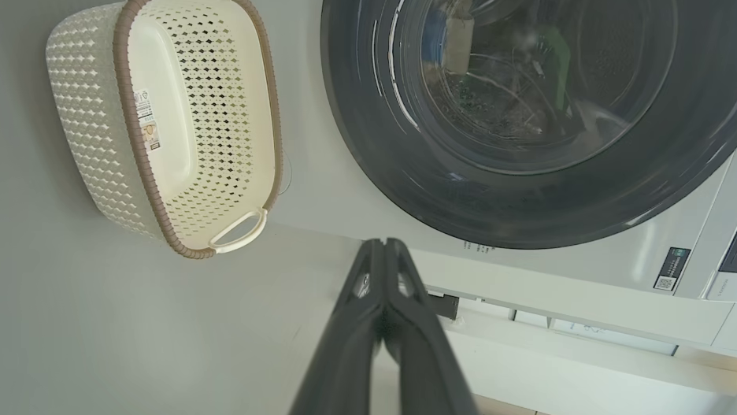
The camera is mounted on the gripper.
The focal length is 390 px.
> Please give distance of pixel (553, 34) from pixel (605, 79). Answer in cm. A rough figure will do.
~8 cm
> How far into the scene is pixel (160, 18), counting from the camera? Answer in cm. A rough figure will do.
Its depth is about 40 cm.
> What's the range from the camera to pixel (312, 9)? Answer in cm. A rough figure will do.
Close to 48 cm.
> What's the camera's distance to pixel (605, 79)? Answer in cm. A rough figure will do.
I'd estimate 42 cm.
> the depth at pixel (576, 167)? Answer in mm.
Somewhere near 449 mm.
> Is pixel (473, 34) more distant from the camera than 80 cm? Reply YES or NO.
NO
